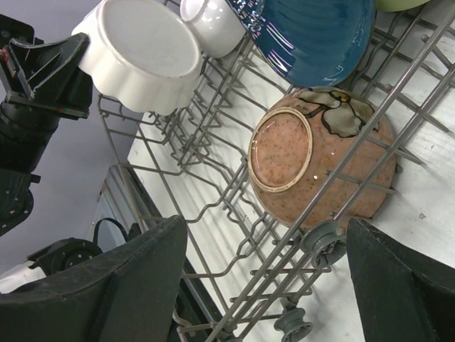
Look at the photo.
Since the white scalloped bowl seen at 142,59 won't move, the blue dish seen at 307,26 must go to the left in the image to meet it.
compared to the dish rack seen at 423,50, the brown bowl seen at 307,130 is more to the left in this shot.
The depth of the dish rack seen at 423,50 relative to the blue dish seen at 307,26, from the camera's perspective: closer.
The way the blue dish seen at 307,26 must go, vertically in the frame, to land at the brown bowl seen at 307,130 is down.
Considering only the image's vertical axis, the way the brown bowl seen at 307,130 lies from the dish rack seen at 423,50 is down.
